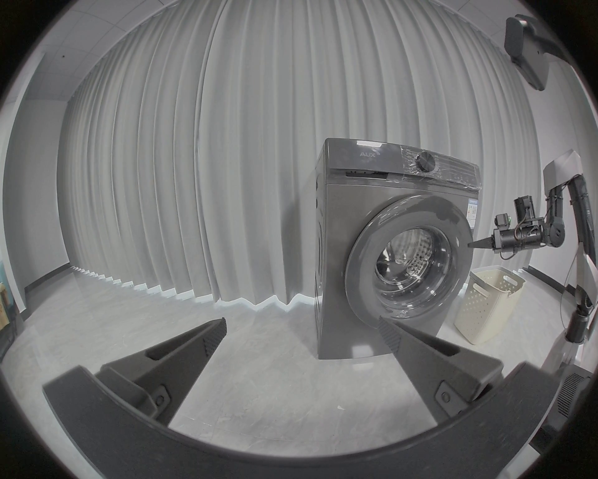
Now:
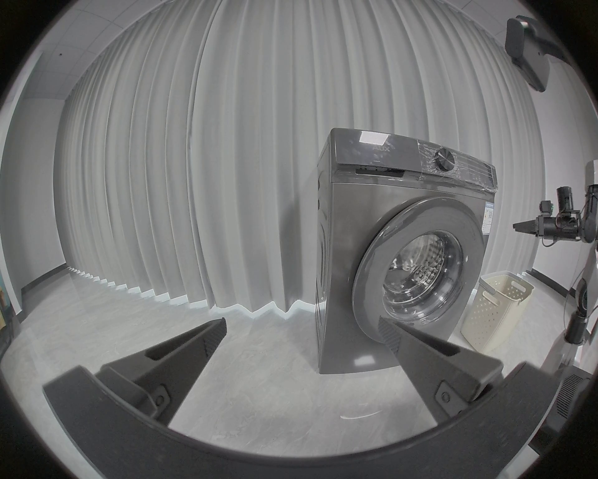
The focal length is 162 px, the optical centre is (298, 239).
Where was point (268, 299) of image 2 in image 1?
[270, 293]
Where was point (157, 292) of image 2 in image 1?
[163, 288]
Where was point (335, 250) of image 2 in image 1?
[330, 241]
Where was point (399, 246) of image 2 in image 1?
[387, 239]
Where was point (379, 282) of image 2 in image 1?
[368, 269]
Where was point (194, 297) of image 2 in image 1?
[200, 291]
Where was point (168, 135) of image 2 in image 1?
[176, 139]
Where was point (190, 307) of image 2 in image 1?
[196, 301]
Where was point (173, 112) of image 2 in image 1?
[181, 117]
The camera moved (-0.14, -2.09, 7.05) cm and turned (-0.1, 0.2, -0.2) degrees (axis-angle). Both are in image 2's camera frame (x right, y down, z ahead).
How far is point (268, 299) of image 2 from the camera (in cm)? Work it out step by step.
Match in image 1: (270, 293)
Lens distortion: small
Without the rotation = (270, 293) rotated by (0.1, -0.2, 0.2) degrees = (269, 293)
Disparity in y = 293 - 299 = -6 px, too small to triangulate
Depth ~ 94.7 cm
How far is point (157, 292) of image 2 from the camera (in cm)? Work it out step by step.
Match in image 1: (163, 288)
Lens distortion: too large to triangulate
Depth ~ 95.6 cm
